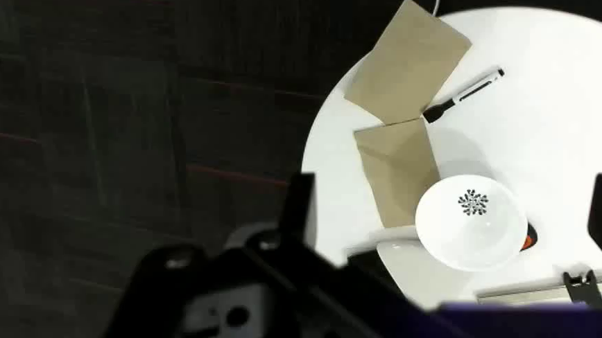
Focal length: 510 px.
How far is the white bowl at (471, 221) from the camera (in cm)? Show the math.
Real size ~ 14.0 cm
Edges: (418, 235), (522, 209)
Apparent size = sqrt((522 - 418)**2 + (235 - 209)**2) = 107 px
Distance = focal length * real size / apparent size = 510 * 14.0 / 107 = 66.7 cm
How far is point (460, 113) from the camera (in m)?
0.70
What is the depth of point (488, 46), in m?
0.65
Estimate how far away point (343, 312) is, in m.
0.09
